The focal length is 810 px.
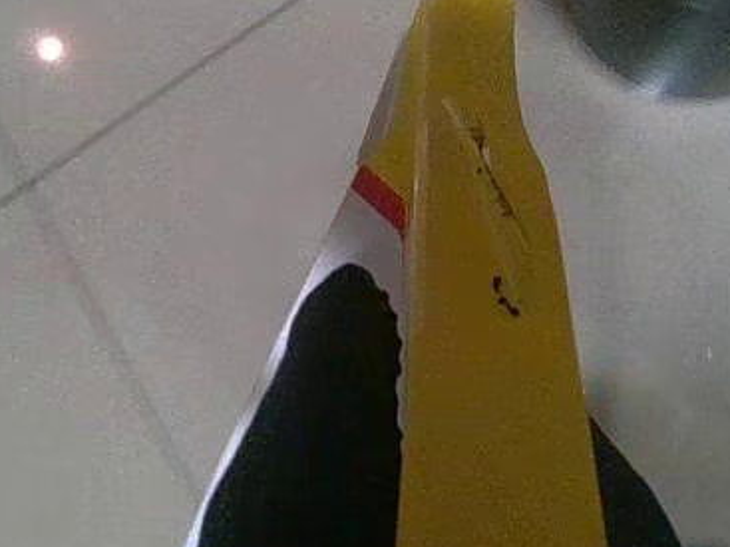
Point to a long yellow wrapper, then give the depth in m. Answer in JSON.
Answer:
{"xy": [488, 372], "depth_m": 0.071}

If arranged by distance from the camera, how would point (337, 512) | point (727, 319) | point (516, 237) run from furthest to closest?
point (727, 319) > point (516, 237) > point (337, 512)

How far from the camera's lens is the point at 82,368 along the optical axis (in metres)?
0.593

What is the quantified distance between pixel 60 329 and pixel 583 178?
39.4cm

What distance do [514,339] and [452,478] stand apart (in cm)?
1.7

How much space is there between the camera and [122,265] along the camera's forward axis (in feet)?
1.949

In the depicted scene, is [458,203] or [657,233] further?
[657,233]

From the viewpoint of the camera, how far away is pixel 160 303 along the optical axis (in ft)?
1.933

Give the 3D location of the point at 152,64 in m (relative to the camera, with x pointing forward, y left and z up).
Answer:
(0.598, 0.159, 0.156)

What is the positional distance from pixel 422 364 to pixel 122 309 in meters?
0.554

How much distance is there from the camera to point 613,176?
22.23 inches

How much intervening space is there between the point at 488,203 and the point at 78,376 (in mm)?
556

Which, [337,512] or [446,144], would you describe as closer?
[337,512]

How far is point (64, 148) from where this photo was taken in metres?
0.604

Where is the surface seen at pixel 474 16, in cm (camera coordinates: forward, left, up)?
(13.5, -1.8, 4.3)

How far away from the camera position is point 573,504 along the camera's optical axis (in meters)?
0.065

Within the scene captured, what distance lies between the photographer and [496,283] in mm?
81

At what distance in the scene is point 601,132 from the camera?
22.25 inches
